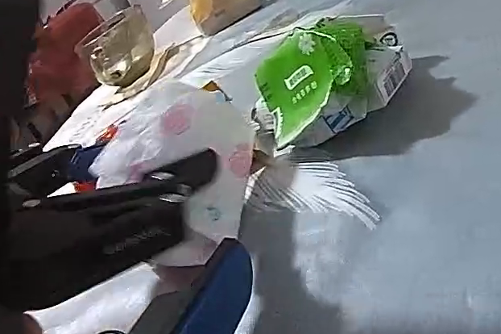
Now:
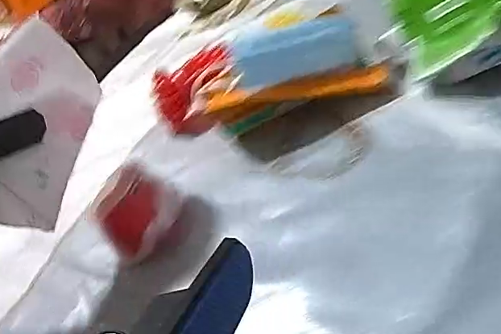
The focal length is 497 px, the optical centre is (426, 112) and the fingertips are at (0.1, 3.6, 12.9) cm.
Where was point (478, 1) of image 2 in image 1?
[321, 70]
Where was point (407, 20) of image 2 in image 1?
[270, 91]
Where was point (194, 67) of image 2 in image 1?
[104, 142]
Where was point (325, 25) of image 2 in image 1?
[208, 98]
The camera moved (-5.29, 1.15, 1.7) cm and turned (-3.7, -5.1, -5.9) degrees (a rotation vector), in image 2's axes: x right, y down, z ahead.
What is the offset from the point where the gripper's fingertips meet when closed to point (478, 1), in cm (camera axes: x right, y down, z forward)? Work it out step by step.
Same point in image 1: (321, 70)
Lens distortion: small
Corrected for the turn = (321, 70) rotated by (3.7, 5.1, 5.9) degrees = (372, 30)
Parallax in x = 372 - 478 = -106 px
Pixels from centre = 372 - 426 = -54 px
Depth = (focal length * move right - pixels from centre * move ahead) / parallax = (497 * (-5.29) - (-54) * 1.7) / (-106) = (-2629.13 - (-91.8)) / (-106) = -2537.33 / (-106) = 23.9 cm
Right of the camera ~ 2.6 cm
Down from the camera ~ -5.5 cm
From the fingertips = (right, down, depth) - fingertips = (2.6, -5.5, 23.9) - (0.1, 3.6, 12.9) = (2.5, -9.1, 11.0) cm
If I closed now, would that point be between the fingertips? no
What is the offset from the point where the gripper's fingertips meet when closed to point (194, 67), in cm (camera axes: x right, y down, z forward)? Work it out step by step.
Same point in image 1: (104, 142)
Lens distortion: too large to triangulate
Depth by eye ~ 31.4 cm
Right of the camera ~ -15.9 cm
Down from the camera ~ -3.1 cm
From the fingertips = (right, down, depth) - fingertips = (-15.9, -3.1, 31.4) - (0.1, 3.6, 12.9) = (-16.0, -6.7, 18.5) cm
If I closed now, would that point be between the fingertips? no
